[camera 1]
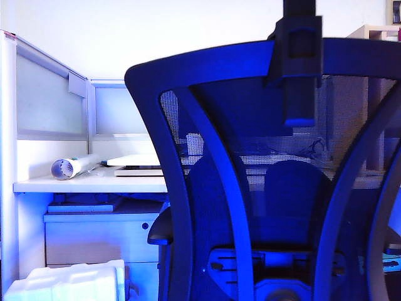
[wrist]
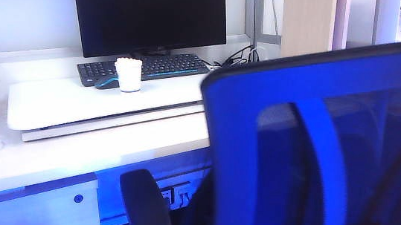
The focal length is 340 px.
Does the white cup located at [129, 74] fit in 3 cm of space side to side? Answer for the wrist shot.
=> no
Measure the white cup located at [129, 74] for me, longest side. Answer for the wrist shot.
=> 10.0 cm
